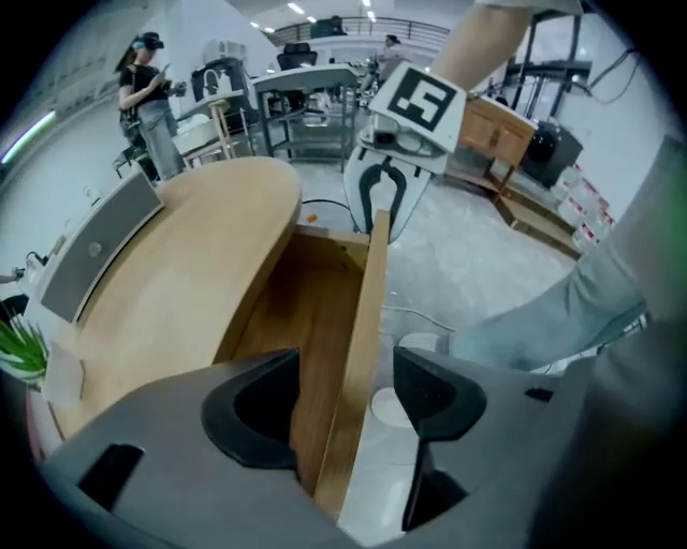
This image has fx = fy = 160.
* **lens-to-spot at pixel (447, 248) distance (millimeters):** 750
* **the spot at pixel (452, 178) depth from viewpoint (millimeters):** 1292
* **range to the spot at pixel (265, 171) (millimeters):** 199
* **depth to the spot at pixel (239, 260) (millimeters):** 107
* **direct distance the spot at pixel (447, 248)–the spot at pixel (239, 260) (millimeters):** 878
